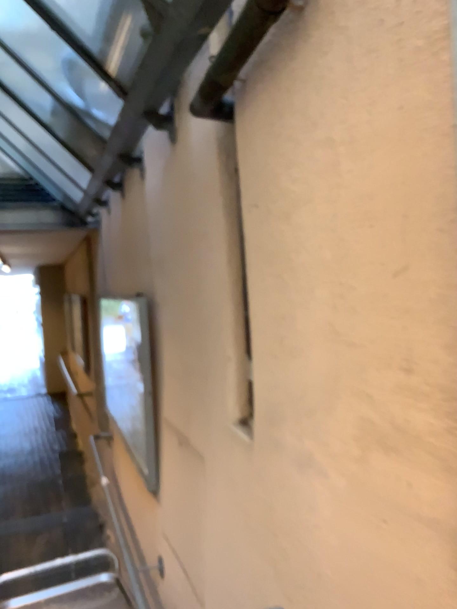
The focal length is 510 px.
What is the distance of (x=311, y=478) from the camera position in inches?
38.5

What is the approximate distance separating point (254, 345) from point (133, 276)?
168 cm

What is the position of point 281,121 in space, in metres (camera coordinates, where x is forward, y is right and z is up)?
(1.02, 0.10, 0.36)

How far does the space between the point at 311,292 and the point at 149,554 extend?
199 centimetres

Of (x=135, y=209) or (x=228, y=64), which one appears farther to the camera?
(x=135, y=209)

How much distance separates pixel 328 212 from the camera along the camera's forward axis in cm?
88

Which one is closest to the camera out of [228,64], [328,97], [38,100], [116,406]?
[328,97]

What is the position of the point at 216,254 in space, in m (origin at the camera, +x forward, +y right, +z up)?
(1.50, -0.04, 0.14)

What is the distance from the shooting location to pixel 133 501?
3039 mm

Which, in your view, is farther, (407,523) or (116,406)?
(116,406)

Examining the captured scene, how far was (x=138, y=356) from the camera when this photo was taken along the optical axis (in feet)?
8.32

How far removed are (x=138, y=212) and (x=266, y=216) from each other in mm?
1589

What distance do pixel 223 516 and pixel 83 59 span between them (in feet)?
5.12

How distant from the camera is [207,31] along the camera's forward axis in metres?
1.24

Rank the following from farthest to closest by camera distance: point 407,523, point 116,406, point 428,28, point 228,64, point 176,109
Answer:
point 116,406
point 176,109
point 228,64
point 407,523
point 428,28

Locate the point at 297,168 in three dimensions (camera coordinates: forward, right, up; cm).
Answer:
(97, 13, 25)

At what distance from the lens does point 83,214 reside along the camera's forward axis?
13.8ft

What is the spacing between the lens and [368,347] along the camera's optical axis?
79 centimetres

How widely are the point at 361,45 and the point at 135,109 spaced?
1186 millimetres

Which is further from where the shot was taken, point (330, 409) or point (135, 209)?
point (135, 209)

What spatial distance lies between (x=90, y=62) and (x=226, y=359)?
1.11m

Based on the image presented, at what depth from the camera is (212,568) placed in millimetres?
1647

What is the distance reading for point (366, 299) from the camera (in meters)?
0.79
